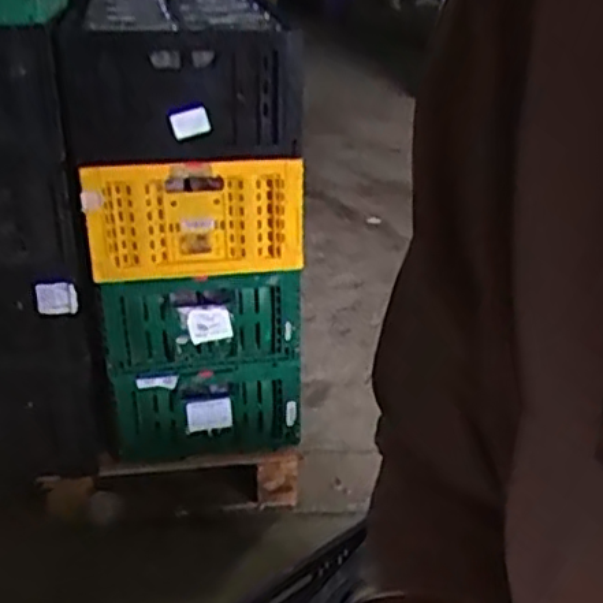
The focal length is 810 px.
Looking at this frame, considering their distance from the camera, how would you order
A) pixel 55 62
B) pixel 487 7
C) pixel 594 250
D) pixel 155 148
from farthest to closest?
pixel 155 148 > pixel 55 62 > pixel 487 7 > pixel 594 250

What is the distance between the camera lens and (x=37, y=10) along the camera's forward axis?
3.486 feet

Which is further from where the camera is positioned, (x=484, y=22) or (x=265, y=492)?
(x=265, y=492)

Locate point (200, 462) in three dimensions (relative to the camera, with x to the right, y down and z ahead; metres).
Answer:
(-0.195, 0.311, 1.553)

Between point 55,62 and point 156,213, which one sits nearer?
point 55,62

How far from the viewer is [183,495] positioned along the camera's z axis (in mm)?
1550

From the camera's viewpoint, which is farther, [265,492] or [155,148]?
[265,492]

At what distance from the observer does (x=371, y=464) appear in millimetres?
1766

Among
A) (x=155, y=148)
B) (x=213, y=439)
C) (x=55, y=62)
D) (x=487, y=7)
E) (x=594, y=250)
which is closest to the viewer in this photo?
(x=594, y=250)

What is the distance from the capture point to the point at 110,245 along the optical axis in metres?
1.271

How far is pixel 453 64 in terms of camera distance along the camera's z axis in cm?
27.7

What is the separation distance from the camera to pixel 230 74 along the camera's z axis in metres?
1.226

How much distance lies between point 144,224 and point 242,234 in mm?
164

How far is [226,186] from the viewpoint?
1304 mm

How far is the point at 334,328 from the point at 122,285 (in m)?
0.938

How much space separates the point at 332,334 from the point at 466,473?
1.833 metres

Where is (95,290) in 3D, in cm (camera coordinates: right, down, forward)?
(-33.6, -1.8, 132.8)

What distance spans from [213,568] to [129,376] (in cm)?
41.7

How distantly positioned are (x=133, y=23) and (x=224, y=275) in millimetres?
418

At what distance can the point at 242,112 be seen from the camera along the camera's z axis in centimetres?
125.2

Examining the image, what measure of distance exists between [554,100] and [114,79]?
0.996 metres

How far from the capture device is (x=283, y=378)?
151.6cm

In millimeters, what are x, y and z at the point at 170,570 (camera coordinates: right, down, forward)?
(-249, 510, 1517)
